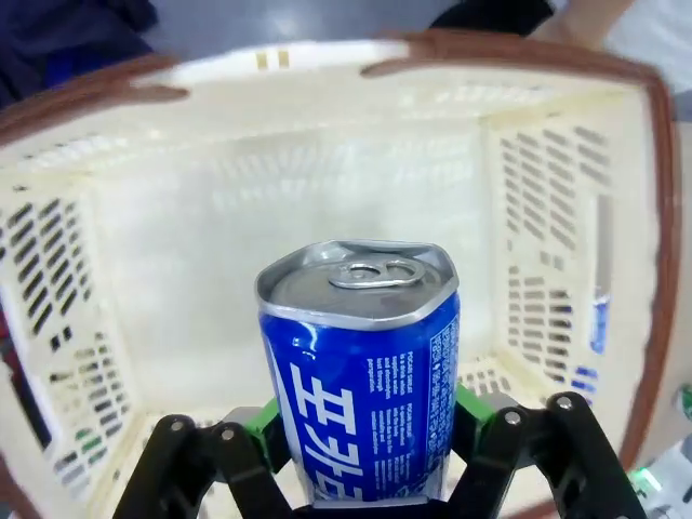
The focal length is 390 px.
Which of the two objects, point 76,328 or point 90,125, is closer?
point 90,125

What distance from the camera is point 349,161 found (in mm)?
322

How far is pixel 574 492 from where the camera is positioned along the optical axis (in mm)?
81

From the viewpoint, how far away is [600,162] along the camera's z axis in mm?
194

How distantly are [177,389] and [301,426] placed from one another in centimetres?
29.1

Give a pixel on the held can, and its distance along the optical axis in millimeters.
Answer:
[361, 377], 92 millimeters

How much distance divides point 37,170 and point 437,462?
281mm

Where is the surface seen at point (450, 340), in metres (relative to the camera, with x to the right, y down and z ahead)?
(0.027, 0.020, 0.101)

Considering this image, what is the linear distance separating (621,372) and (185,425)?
23.6 cm

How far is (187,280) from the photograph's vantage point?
12.71 inches

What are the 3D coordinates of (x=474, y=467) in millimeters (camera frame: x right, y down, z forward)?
(33, 53, 90)

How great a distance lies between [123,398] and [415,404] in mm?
311

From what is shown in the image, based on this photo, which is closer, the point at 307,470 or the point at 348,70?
the point at 307,470

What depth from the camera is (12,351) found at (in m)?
0.168

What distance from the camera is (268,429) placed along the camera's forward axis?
11.9 cm

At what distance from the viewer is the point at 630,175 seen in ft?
0.555

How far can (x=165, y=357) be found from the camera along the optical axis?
334 millimetres

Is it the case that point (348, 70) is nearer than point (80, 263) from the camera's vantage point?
Yes
